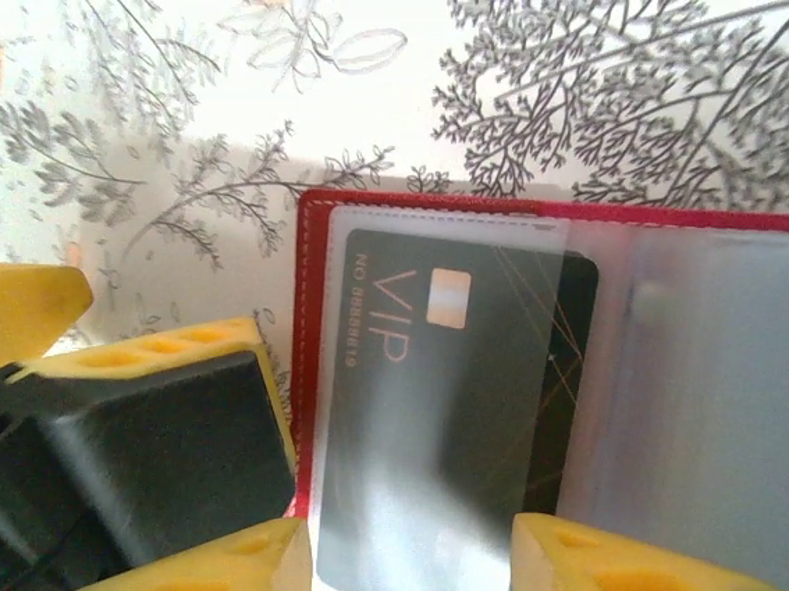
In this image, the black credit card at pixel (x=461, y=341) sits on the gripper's right.
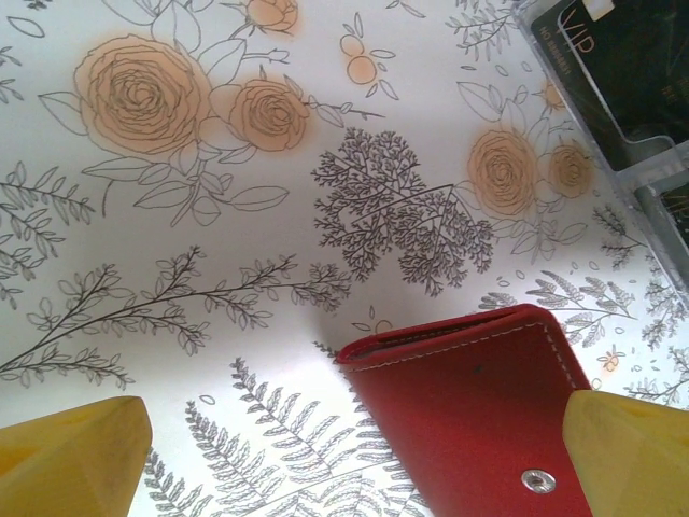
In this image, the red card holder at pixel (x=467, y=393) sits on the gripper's right.
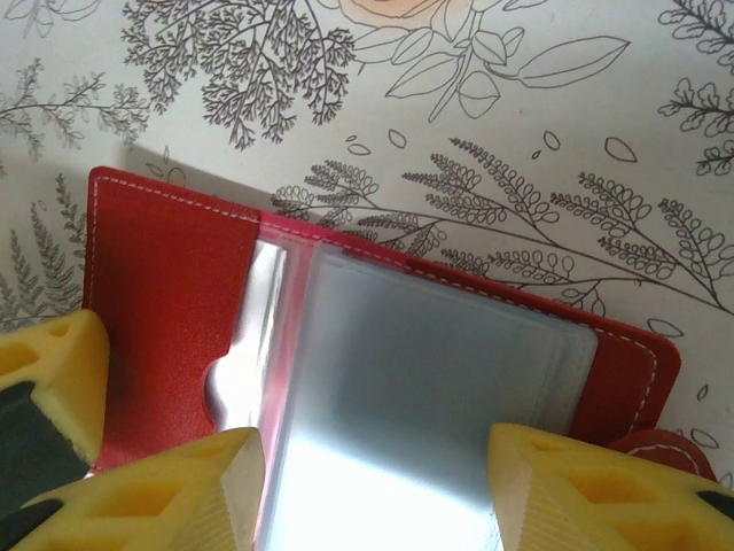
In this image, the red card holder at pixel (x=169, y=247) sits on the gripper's left.
